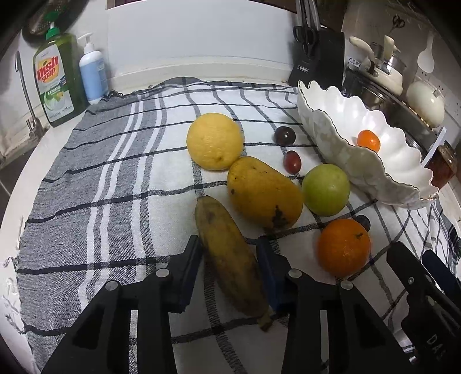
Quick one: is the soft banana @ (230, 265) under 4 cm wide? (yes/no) Yes
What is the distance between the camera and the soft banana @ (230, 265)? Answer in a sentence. The soft banana @ (230, 265) sits 9.5 cm from the camera.
